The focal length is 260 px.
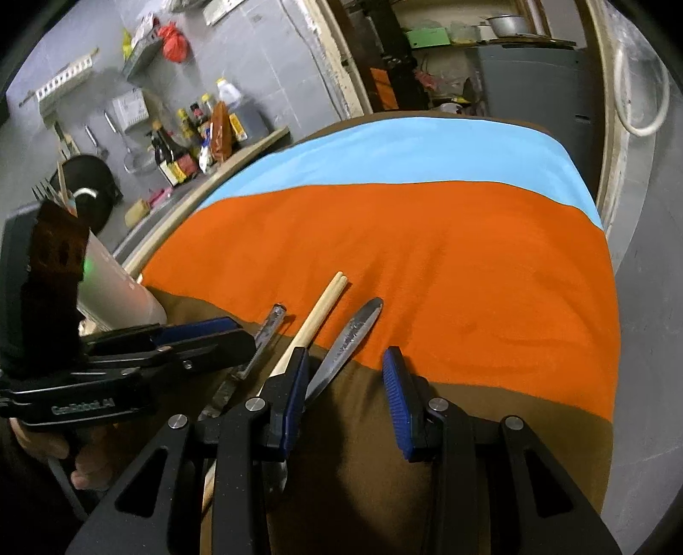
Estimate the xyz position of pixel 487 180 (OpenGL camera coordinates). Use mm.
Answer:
(115, 86, -176)

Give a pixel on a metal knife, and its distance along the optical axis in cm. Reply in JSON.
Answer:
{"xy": [348, 342], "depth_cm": 12.7}

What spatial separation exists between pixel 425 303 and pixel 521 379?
0.06 m

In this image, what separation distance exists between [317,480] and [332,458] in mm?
12

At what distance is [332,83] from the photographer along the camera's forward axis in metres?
0.53

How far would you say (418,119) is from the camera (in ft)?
0.90

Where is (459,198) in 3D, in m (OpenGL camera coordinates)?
(0.086, 0.066, -0.172)

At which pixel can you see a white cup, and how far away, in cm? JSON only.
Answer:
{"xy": [120, 286], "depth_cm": 17.6}

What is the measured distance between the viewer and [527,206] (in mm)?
148

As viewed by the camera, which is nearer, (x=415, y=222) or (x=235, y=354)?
(x=235, y=354)

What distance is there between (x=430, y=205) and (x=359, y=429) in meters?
0.15

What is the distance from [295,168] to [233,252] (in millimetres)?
141

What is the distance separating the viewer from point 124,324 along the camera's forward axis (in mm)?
177

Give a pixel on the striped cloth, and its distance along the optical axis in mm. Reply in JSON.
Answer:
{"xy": [470, 273], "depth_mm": 133}

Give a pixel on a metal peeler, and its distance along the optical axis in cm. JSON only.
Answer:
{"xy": [267, 333], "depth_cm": 14.6}

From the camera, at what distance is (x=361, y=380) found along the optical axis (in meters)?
0.12

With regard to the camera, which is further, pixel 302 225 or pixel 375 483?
pixel 302 225

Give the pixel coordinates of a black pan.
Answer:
(92, 197)

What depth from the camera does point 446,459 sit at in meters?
0.06

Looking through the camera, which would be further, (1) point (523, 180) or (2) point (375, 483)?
(1) point (523, 180)

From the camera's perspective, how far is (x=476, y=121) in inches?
9.39

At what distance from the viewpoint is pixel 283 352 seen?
0.14 metres
